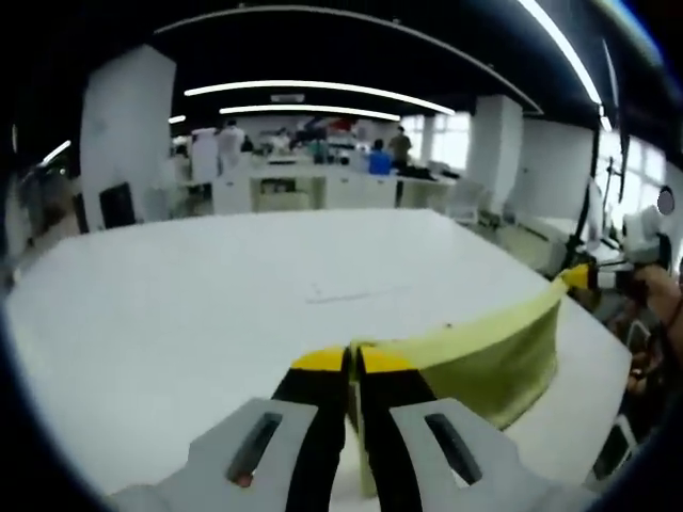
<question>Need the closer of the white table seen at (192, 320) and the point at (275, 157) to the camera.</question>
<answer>white table seen at (192, 320)</answer>
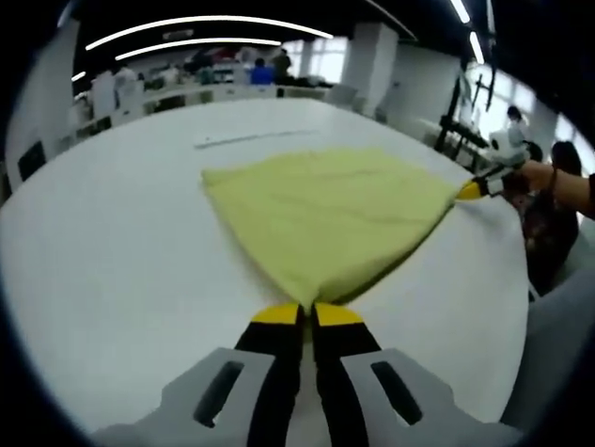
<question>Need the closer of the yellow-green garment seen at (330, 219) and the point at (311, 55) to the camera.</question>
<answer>yellow-green garment seen at (330, 219)</answer>
